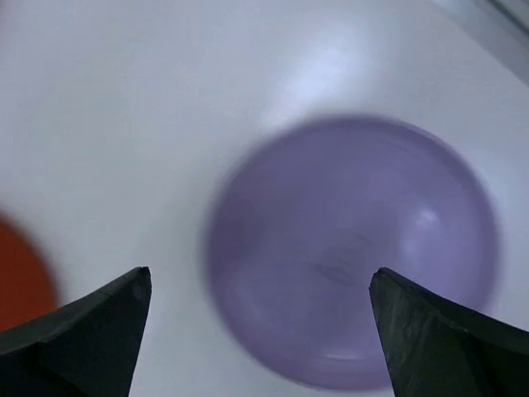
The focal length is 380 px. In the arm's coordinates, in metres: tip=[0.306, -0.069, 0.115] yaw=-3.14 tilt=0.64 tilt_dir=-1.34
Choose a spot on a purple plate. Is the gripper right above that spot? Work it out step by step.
Purple plate: pixel (344, 198)
Spot straight below the gripper: (290, 210)
Gap right in the picture ≈ 0.037 m
Gap up in the picture ≈ 0.009 m
Picture right, in the arm's axes = (cos(yaw), sin(yaw)) = (cos(-3.14), sin(-3.14)) = (-1.000, -0.002)
Picture up, in the arm's axes = (-sin(yaw), cos(yaw)) = (0.002, -1.000)
Move = gap right * picture right + gap up * picture up = 0.037 * (-1.000, -0.002) + 0.009 * (0.002, -1.000) = (-0.037, -0.009) m
Target = tip + move = (0.306, -0.069) + (-0.037, -0.009) = (0.269, -0.078) m
Distance to move = sqrt((-0.037)^2 + (-0.009)^2) = 0.038 m
Lined up (within 0.02 m)? 0.038 >= 0.02, so no
